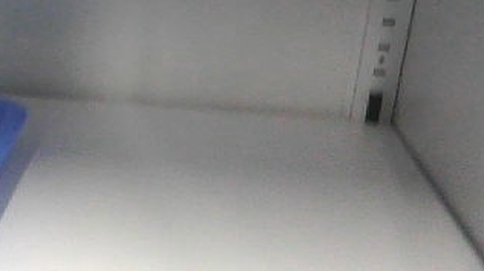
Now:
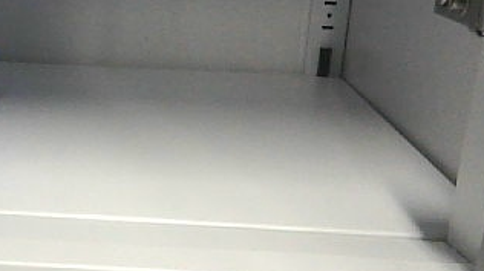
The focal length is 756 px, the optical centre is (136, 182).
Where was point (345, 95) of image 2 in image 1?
[394, 156]
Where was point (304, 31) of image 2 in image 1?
[350, 66]
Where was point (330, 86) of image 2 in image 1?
[378, 140]
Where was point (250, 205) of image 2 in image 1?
out of view
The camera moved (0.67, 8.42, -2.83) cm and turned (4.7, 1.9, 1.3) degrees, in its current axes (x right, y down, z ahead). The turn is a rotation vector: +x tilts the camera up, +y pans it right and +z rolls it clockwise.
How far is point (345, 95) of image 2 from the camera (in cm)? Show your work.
In image 1: (394, 156)
Lens distortion: small
With the camera's turn undone = (394, 156) rotated by (-4.7, -1.9, -1.3) degrees = (366, 212)
Shift in y = 212 - 95 = 117 px
Pixels from centre = 212 - 182 = 30 px
Depth = (focal length · move down - pixels from centre · move ahead) / shift = (756 · 8.42 - 30 · (-2.83)) / 117 = (6365.52 - (-84.9)) / 117 = 6450.42 / 117 = 55.1 cm
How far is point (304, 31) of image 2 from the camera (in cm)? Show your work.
In image 1: (350, 66)
Lens distortion: small
With the camera's turn undone = (350, 66) rotated by (-4.7, -1.9, -1.3) degrees = (319, 125)
Shift in y = 125 - 31 = 94 px
Pixels from centre = 125 - 182 = -57 px
Depth = (focal length · move down - pixels from centre · move ahead) / shift = (756 · 8.42 - (-57) · (-2.83)) / 94 = (6365.52 - 161.31) / 94 = 6204.21 / 94 = 66.0 cm
